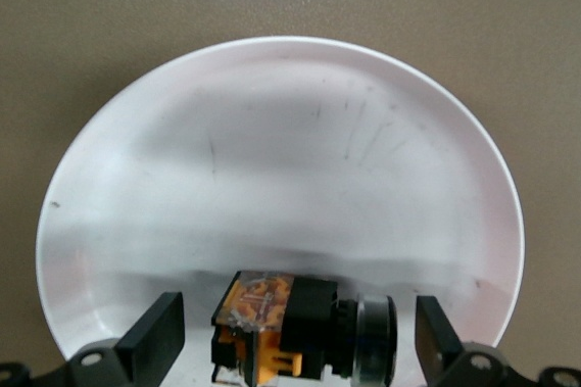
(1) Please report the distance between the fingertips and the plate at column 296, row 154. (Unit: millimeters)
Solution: 63 mm.
